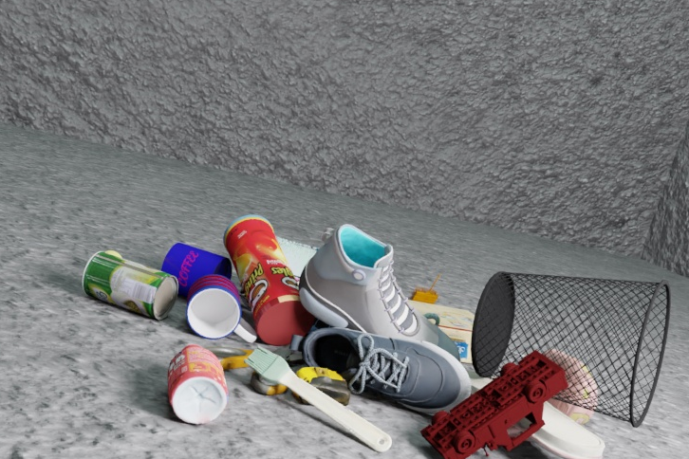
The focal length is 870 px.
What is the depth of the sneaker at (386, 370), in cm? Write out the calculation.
Edges: (303, 339), (470, 391)
True span across the view ≈ 22.4 cm
Span in pixels = √((470 - 303)² + (391 - 339)²) = 175 px
Distance = focal length · true span / span in pixels = 870 · 22.4 / 175 = 111.4 cm
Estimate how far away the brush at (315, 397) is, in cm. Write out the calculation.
Edges: (251, 353), (391, 445)
True span across the view ≈ 19.6 cm
Span in pixels = √((391 - 251)² + (445 - 353)²) = 168 px
Distance = focal length · true span / span in pixels = 870 · 19.6 / 168 = 101.5 cm
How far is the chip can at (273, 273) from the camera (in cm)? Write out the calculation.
Edges: (238, 218), (290, 343)
True span across the view ≈ 20.1 cm
Span in pixels = √((290 - 238)² + (343 - 218)²) = 135 px
Distance = focal length · true span / span in pixels = 870 · 20.1 / 135 = 129.5 cm
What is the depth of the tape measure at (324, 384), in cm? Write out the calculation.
Edges: (293, 394), (350, 397)
True span across the view ≈ 7.0 cm
Span in pixels = √((350 - 293)² + (397 - 394)²) = 57 px
Distance = focal length · true span / span in pixels = 870 · 7.0 / 57 = 106.8 cm
